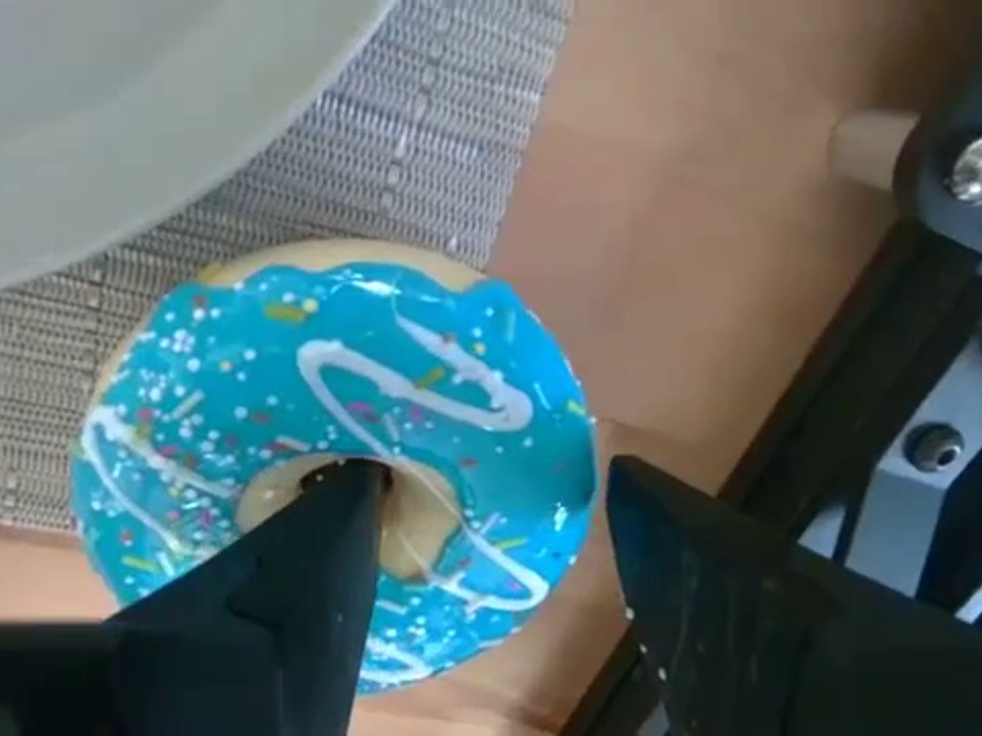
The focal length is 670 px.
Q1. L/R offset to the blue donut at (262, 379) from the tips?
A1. Approximately 3.5cm left.

